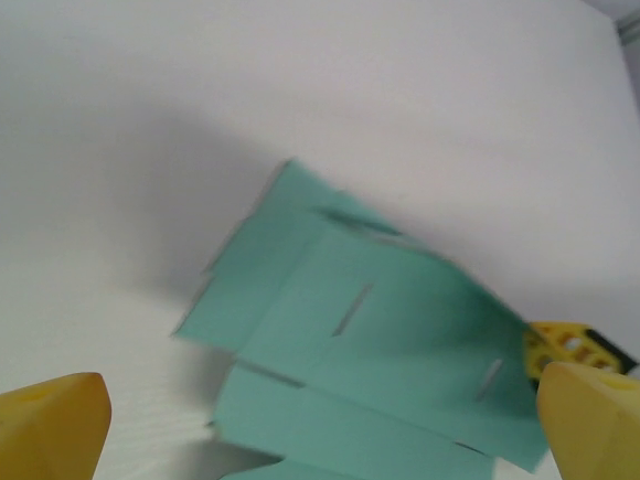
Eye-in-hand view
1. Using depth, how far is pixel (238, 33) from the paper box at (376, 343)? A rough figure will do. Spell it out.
Twenty-two centimetres.
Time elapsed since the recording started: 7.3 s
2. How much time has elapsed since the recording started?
7.3 s
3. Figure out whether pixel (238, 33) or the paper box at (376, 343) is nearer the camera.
The paper box at (376, 343).
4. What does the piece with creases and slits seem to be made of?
Thin card or cardboard
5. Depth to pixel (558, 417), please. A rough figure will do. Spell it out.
Nine centimetres.
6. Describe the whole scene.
A partly folded green card piece with flaps and slits lies on a pale surface. A yellow and black object sits by its right edge, and two yellow gripper fingertips show at the lower left and right. The image is slightly blurry.
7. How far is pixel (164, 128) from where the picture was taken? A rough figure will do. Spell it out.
Twenty-five centimetres.
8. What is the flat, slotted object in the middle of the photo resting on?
It is resting on a pale, whitish surface.
